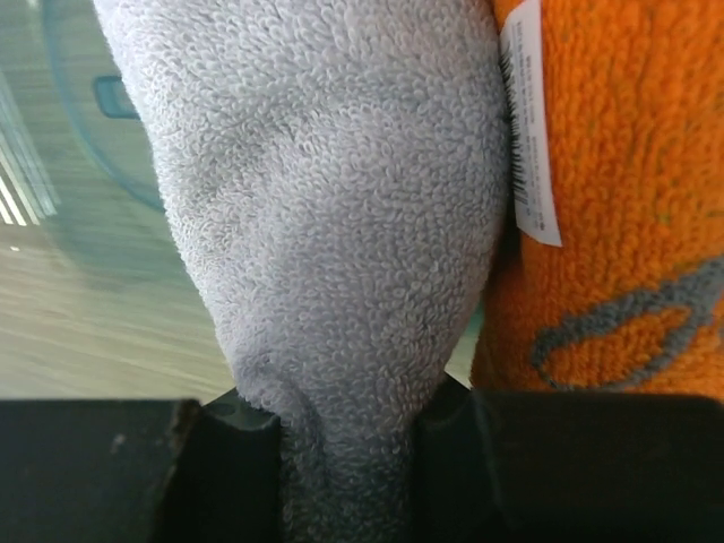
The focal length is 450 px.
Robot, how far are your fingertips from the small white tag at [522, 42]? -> Close to 10.3 centimetres.
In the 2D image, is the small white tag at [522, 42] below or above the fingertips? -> The small white tag at [522, 42] appears above the fingertips in the 2D image.
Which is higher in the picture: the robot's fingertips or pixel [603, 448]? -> In the picture, the robot's fingertips appear higher than pixel [603, 448].
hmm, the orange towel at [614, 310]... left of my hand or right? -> Easy: right.
